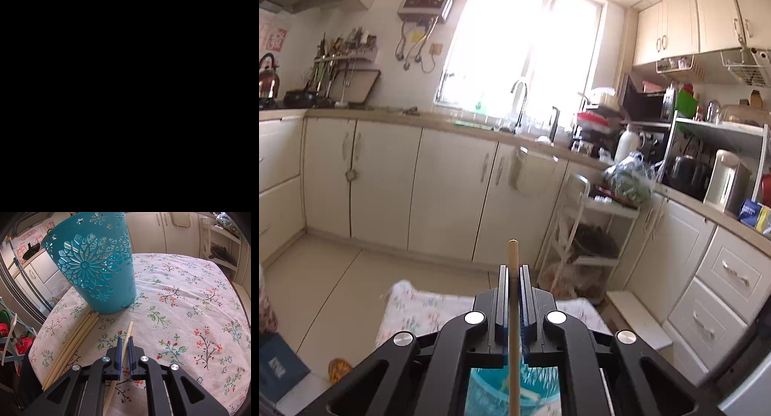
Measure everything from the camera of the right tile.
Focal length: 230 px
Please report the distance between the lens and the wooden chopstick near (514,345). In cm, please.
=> approx. 10.2 centimeters
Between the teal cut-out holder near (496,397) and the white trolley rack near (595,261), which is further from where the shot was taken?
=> the white trolley rack
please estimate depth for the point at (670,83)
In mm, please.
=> approx. 1228 millimeters
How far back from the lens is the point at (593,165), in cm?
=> approx. 117.0 centimeters
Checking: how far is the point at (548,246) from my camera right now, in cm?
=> approx. 121.2 centimeters
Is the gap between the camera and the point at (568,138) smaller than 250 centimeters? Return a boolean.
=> true
